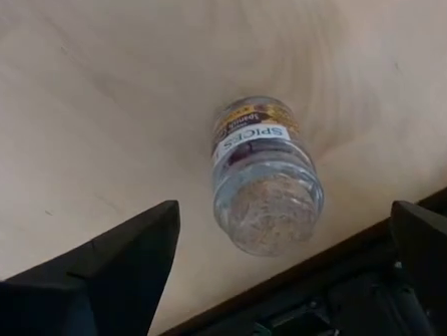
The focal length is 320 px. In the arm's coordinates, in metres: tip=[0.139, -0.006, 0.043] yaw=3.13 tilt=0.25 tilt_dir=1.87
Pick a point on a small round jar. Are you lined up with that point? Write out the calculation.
Small round jar: pixel (264, 172)
Spot straight below the gripper: (285, 210)
Error right in the picture ≈ -0.007 m
Error up in the picture ≈ 0.015 m
Picture right, in the arm's axes = (cos(yaw), sin(yaw)) = (cos(3.13), sin(3.13)) = (-1.000, 0.012)
Picture up, in the arm's axes = (-sin(yaw), cos(yaw)) = (-0.012, -1.000)
Move = error right · picture right + error up · picture up = -0.007 · (-1.000, 0.012) + 0.015 · (-0.012, -1.000) = (0.007, -0.015) m
Goal = tip + move = (0.139, -0.006) + (0.007, -0.015) = (0.146, -0.021) m
Length of the move = √(0.007² + (-0.015)²) = 0.017 m
Lined up (within 0.02 m)? 0.017 < 0.02, so yes
